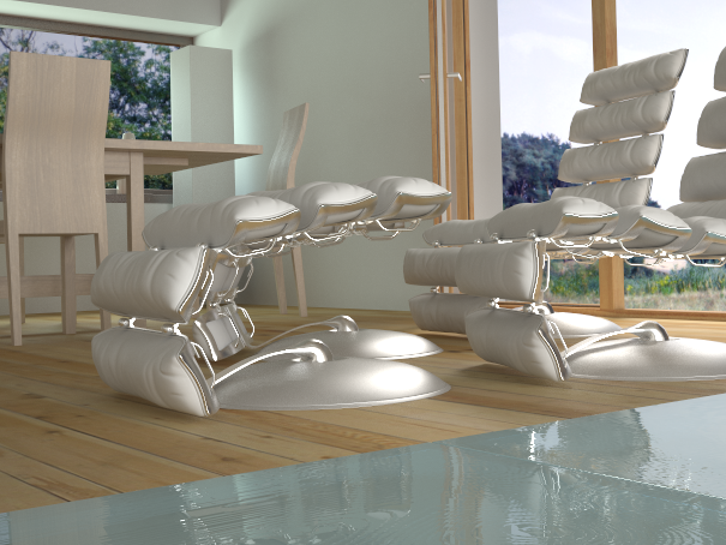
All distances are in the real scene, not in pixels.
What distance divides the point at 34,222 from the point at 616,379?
7.79ft

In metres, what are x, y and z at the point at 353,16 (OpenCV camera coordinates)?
(-0.05, -1.37, 5.66)

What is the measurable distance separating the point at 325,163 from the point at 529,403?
4101 millimetres

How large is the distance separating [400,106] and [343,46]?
63 cm

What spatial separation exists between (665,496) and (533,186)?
1861 centimetres

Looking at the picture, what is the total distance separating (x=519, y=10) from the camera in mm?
19352

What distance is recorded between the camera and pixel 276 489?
1.30 meters

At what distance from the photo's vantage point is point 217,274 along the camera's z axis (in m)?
2.85

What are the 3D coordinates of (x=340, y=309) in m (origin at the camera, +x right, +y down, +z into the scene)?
(-0.12, 0.19, 5.73)

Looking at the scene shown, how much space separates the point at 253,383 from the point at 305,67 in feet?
13.9

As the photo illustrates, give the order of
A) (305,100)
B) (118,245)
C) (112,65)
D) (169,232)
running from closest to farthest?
(169,232) < (305,100) < (118,245) < (112,65)

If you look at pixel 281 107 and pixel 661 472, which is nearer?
pixel 661 472

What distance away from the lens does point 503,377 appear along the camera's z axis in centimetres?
236

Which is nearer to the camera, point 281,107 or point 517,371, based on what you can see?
point 517,371

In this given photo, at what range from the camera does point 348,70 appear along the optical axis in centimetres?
571

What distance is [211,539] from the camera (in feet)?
3.54

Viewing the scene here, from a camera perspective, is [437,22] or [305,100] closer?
[437,22]

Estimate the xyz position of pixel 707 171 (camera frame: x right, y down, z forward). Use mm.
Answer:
(853, -251, 2576)

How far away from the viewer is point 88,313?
6.02 m

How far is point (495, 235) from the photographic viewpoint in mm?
2530

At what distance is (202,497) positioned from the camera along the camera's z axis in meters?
1.27

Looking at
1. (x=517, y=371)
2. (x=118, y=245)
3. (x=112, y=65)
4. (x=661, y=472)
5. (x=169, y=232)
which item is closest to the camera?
(x=661, y=472)

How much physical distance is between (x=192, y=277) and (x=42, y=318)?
4.04 m
